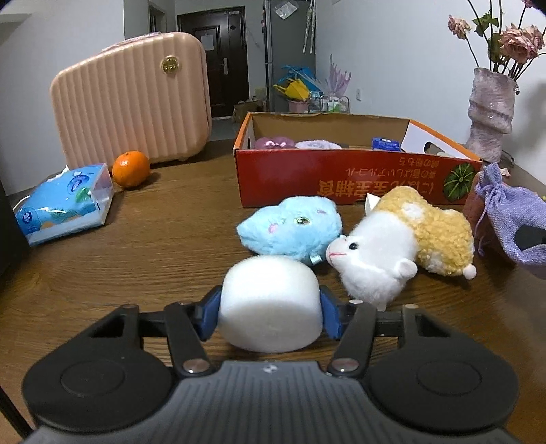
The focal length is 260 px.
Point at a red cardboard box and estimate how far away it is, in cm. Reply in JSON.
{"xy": [270, 176], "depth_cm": 26.8}
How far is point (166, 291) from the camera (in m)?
0.20
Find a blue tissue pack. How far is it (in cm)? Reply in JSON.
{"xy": [72, 202], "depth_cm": 24.1}
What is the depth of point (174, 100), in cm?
35.6
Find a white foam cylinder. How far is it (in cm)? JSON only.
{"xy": [270, 304], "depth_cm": 11.8}
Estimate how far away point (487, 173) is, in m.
0.16
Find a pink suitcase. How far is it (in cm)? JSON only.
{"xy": [141, 96], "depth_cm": 33.9}
